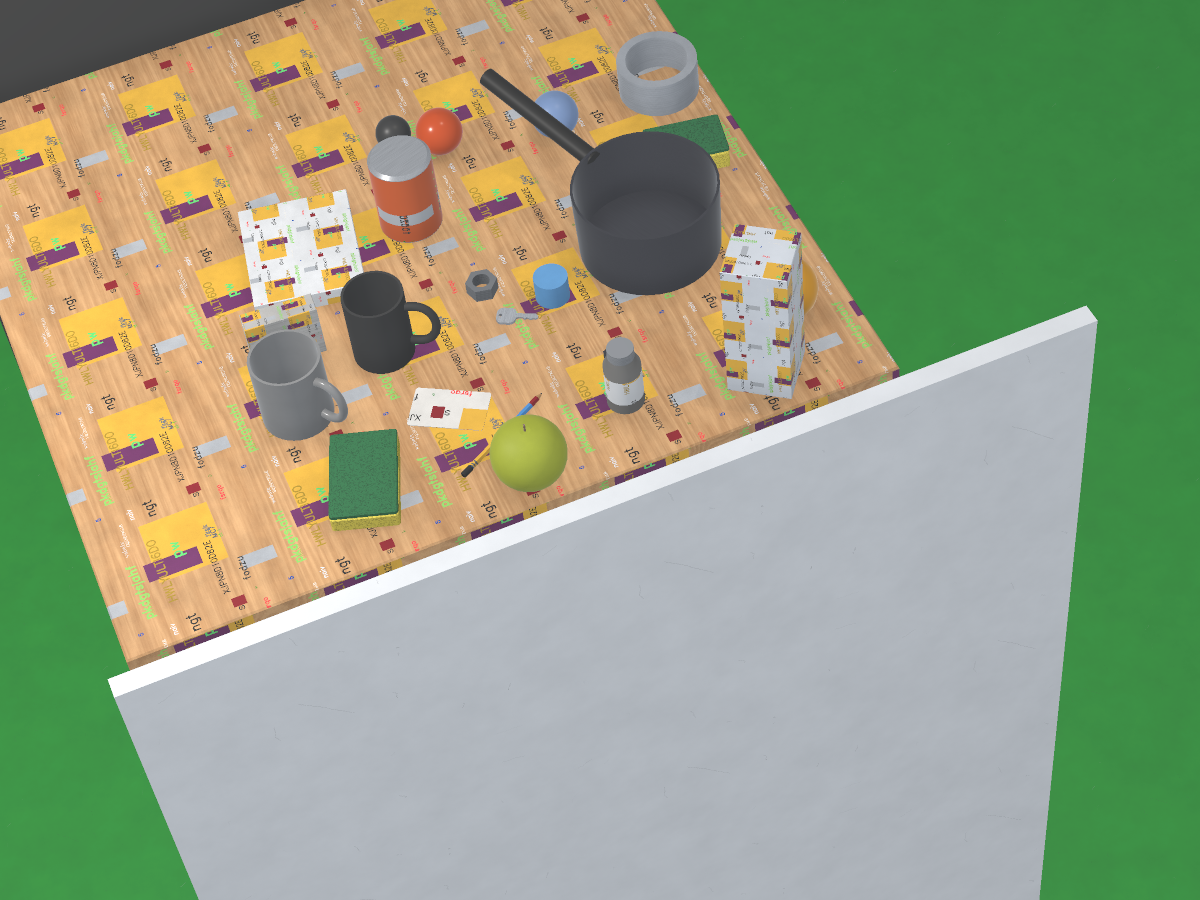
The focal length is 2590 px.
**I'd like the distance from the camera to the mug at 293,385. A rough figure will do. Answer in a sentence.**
The depth is 2.8 m.

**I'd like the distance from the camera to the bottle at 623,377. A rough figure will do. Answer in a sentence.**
The depth is 2.8 m.

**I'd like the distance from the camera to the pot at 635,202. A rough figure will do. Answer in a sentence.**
The depth is 3.0 m.

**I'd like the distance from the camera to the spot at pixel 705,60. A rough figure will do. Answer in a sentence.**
The depth is 4.4 m.

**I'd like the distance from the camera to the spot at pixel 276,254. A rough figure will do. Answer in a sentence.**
The depth is 3.0 m.

